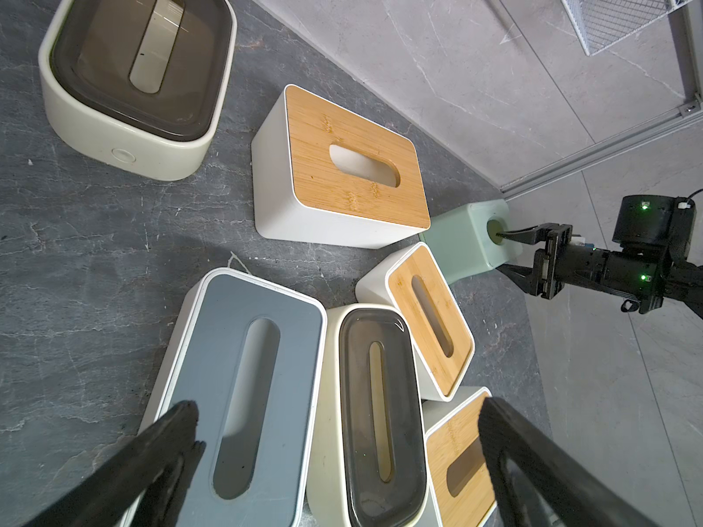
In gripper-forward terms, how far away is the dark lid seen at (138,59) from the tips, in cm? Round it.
22 centimeters
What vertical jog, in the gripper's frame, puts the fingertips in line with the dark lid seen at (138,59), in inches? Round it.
4 inches up
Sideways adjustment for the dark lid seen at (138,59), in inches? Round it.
7 inches left
